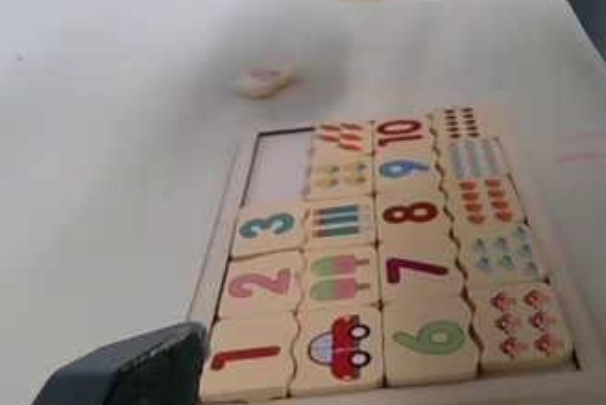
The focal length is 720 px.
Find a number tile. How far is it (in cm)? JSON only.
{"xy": [263, 285], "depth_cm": 25.7}
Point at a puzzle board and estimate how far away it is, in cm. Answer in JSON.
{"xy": [387, 278], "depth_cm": 25.4}
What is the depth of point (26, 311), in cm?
26.7
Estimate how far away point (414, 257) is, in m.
0.262
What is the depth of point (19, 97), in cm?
44.6
